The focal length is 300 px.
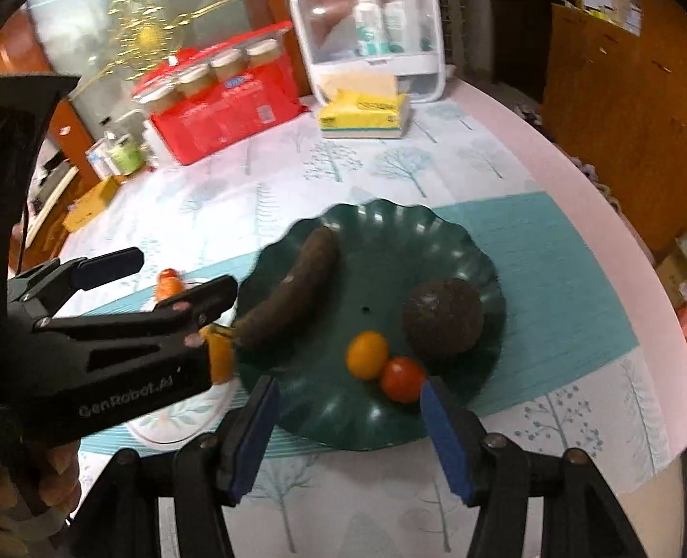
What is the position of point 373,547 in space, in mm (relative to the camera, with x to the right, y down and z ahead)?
(21, 195, 150)

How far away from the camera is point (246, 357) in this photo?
23.7cm

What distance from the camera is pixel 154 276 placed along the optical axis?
361mm

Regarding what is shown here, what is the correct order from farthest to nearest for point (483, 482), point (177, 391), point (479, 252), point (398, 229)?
point (398, 229), point (479, 252), point (177, 391), point (483, 482)

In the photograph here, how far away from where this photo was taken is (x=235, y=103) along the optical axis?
468 millimetres

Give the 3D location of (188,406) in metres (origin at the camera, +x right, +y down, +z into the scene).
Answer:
(-0.154, 0.122, 0.242)

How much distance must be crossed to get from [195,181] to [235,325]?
1.253ft

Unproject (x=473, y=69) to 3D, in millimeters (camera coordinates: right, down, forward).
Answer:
(1370, -2312, 2387)

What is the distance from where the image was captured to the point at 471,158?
1.226 ft

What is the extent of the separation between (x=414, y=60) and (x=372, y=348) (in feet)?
1.653

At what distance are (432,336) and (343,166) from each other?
29.9 cm

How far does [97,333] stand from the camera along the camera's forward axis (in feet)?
0.253

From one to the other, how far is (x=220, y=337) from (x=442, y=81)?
57.7cm

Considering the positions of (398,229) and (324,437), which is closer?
(324,437)

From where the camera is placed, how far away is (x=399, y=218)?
299mm

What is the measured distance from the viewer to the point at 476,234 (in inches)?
11.61

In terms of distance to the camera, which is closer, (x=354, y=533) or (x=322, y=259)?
(x=354, y=533)

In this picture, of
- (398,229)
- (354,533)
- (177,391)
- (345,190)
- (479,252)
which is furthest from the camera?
(345,190)

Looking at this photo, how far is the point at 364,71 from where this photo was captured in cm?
43.0

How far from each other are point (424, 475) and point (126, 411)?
19.9 centimetres

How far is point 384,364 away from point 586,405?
18.7 cm

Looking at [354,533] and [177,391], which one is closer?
[177,391]

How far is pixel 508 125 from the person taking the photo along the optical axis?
1.394 ft
